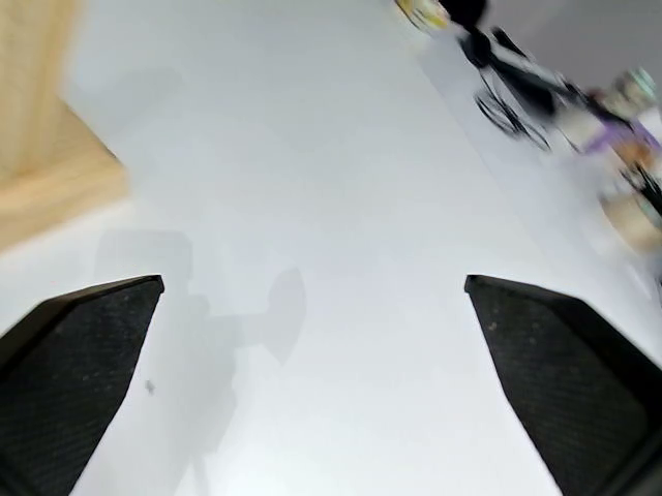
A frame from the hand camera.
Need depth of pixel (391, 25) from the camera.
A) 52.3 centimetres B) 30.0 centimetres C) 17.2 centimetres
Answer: A
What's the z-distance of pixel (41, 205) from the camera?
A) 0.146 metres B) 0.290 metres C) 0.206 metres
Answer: A
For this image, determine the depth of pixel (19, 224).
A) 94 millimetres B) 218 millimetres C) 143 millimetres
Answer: C
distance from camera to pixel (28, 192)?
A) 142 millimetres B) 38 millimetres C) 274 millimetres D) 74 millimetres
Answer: A
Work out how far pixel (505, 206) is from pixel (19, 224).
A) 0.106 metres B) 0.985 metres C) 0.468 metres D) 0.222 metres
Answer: C
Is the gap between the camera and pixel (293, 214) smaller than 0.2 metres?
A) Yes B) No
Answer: B
